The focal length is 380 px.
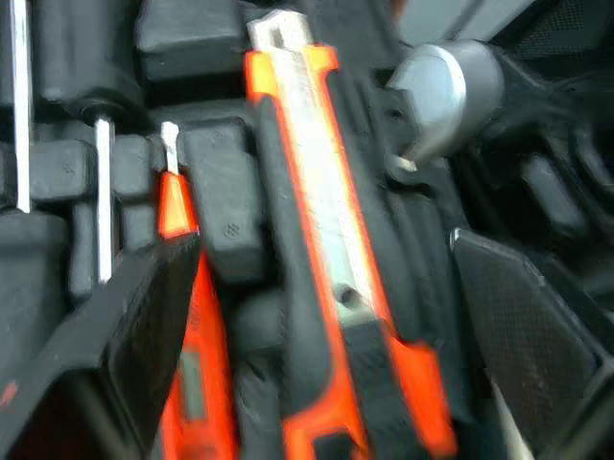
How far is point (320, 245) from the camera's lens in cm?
11.3

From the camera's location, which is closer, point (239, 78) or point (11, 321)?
point (11, 321)

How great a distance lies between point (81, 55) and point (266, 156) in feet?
0.255

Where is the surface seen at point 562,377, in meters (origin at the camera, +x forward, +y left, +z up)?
(0.063, -0.043, -0.025)

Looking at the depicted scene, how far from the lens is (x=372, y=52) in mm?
145

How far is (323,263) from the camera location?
0.111 meters

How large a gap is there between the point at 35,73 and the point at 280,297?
0.117 m

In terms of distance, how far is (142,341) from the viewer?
2.60 inches

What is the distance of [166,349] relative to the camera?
0.077 metres

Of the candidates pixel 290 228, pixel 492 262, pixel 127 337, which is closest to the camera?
pixel 127 337

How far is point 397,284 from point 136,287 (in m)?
0.071

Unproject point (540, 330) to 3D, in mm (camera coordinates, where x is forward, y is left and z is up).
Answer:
(68, -42, -18)

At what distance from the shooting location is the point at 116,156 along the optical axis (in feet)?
0.414

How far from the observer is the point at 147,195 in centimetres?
12.1

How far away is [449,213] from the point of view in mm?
124

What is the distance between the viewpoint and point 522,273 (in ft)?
0.237

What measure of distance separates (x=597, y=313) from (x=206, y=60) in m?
0.140

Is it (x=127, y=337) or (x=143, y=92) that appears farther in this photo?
(x=143, y=92)

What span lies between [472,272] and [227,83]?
11.0 cm

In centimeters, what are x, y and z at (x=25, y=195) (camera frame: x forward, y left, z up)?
(11.7, 8.9, 1.1)

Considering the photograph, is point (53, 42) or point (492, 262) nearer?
point (492, 262)

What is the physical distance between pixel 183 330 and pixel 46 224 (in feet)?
0.201

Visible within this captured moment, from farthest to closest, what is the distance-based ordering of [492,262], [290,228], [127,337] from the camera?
[290,228] → [492,262] → [127,337]
